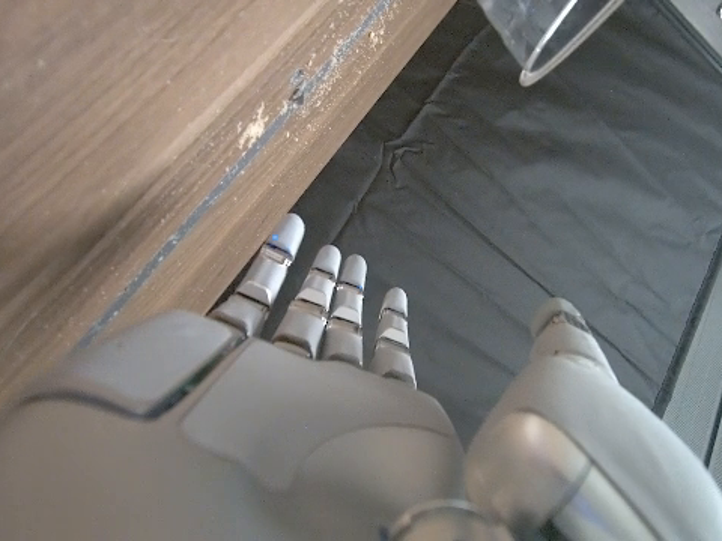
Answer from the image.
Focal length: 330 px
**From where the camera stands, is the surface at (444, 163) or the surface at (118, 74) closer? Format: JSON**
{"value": "surface at (118, 74)"}

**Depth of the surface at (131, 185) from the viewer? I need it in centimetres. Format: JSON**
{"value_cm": 17.9}

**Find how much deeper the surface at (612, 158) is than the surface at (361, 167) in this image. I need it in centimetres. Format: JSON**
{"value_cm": 14.8}

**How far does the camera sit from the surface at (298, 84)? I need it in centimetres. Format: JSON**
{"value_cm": 27.7}

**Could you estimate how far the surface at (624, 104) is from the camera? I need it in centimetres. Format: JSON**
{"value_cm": 77.7}

